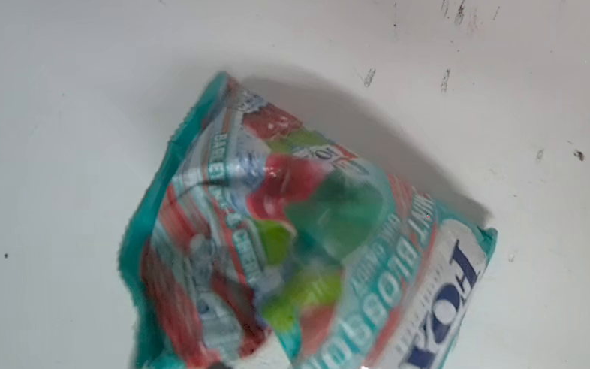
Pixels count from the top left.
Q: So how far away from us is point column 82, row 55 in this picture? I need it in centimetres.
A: Somewhere near 25.5 cm.
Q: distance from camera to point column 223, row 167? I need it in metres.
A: Maybe 0.186 m.
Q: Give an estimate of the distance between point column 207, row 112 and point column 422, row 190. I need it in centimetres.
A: approx 10.8 cm
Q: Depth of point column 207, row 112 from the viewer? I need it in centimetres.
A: Point column 207, row 112 sits about 20.9 cm away.
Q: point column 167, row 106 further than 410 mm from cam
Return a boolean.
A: false
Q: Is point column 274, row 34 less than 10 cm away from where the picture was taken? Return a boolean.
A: false
